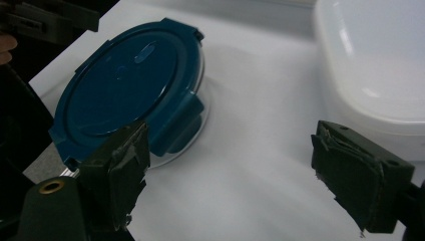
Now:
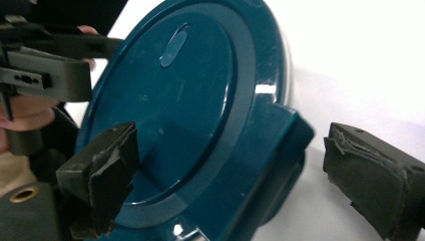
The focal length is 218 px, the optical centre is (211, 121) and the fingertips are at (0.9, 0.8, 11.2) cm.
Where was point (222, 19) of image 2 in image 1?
[176, 45]
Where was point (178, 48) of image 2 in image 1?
[147, 54]
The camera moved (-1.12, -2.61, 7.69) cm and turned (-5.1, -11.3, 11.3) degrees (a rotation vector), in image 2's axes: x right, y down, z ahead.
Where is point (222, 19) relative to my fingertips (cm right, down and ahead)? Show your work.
Same point in image 1: (176, 45)
Lens distortion: small
Corrected for the turn = (176, 45) rotated by (5.1, 11.3, -11.3) degrees = (202, 29)
Disparity in x = 202 − 222 = -20 px
Pixels from centre = 202 − 211 = -9 px
Depth = (focal length × move right − pixels from centre × move ahead) / disparity = (218 × (-1.12) − (-9) × 7.69) / (-20) = (-244.16 − (-69.21)) / (-20) = -174.95 / (-20) = 8.7 cm
Right of the camera = (x − centre x) × depth / focal length = (222 − 211) × 8.7 / 218 = 0.4 cm
Down from the camera = (y − centre y) × depth / focal length = (19 − 121) × 8.7 / 218 = -4.1 cm
From the fingertips = (right, down, depth) − fingertips = (0.4, -4.1, 8.7) − (0.9, 0.8, 11.2) = (-0.5, -4.9, -2.5) cm
Between the fingers? no
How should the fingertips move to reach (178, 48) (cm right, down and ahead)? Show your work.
Same point in image 1: (147, 54)
Lens distortion: small
Corrected for the turn = (147, 54) rotated by (5.1, 11.3, -11.3) degrees = (177, 45)
Disparity in y = 45 − 48 = -3 px, too small to triangulate
Depth ≈ 10.6 cm
Right of the camera = (x − centre x) × depth / focal length = (178 − 211) × 10.6 / 218 = -1.6 cm
Down from the camera = (y − centre y) × depth / focal length = (48 − 121) × 10.6 / 218 = -3.5 cm
From the fingertips = (right, down, depth) − fingertips = (-1.6, -3.5, 10.6) − (0.9, 0.8, 11.2) = (-2.5, -4.3, -0.6) cm
Between the fingers? no
